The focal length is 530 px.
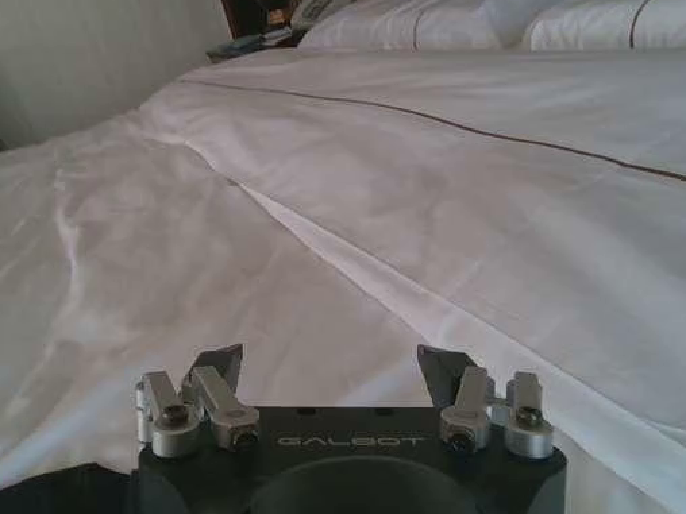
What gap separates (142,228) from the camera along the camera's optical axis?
24.99 inches

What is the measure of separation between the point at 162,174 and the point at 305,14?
1.433 meters

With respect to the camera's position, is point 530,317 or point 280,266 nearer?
point 530,317

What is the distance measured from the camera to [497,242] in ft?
1.210

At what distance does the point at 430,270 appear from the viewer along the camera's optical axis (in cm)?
37.9

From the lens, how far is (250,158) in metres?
0.683

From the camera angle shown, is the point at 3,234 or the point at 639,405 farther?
the point at 3,234

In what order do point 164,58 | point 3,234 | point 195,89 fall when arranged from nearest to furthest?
point 3,234 → point 195,89 → point 164,58

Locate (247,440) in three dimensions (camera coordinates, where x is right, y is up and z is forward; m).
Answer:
(-0.022, -0.042, 0.120)

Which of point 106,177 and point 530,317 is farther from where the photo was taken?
point 106,177

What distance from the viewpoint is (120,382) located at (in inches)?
15.66

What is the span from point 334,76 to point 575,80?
38.9 cm

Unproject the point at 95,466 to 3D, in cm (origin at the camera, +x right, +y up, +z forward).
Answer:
(-16.1, -13.6, 33.7)

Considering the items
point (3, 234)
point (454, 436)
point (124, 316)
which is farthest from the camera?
point (3, 234)

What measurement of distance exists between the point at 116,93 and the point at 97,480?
10.689ft

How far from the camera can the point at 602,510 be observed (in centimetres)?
24.9

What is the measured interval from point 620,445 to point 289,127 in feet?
1.787

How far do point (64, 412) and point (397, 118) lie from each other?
0.435 m

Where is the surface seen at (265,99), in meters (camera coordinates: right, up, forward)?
(-0.125, 0.254, 0.834)

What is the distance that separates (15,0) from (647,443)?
11.310 ft

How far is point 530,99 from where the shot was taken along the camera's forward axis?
52.7 centimetres

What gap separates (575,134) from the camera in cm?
44.9

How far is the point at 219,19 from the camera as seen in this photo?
10.760ft
